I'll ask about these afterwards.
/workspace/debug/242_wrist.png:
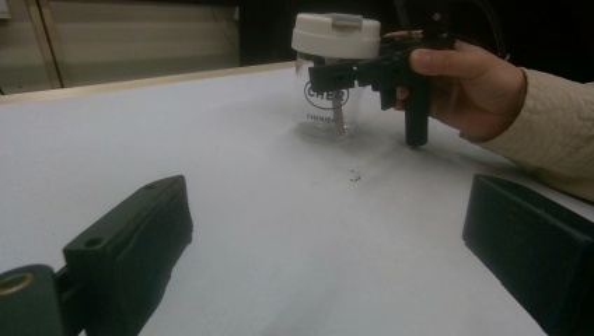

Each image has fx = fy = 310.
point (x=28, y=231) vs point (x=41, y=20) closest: point (x=28, y=231)
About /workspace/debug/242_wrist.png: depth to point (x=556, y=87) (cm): 25.7
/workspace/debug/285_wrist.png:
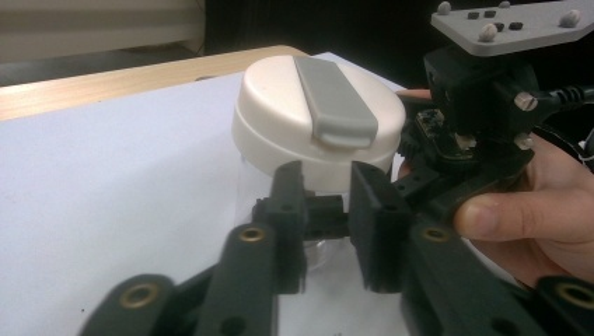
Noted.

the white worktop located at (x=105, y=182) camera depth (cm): 22.2
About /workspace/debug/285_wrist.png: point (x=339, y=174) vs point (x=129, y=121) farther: point (x=129, y=121)
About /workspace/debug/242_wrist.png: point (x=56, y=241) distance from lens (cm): 17.3
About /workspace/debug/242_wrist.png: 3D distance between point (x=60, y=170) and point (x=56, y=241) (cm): 8.5
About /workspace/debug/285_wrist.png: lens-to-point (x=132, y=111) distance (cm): 29.6
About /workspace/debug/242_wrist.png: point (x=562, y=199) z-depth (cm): 28.9
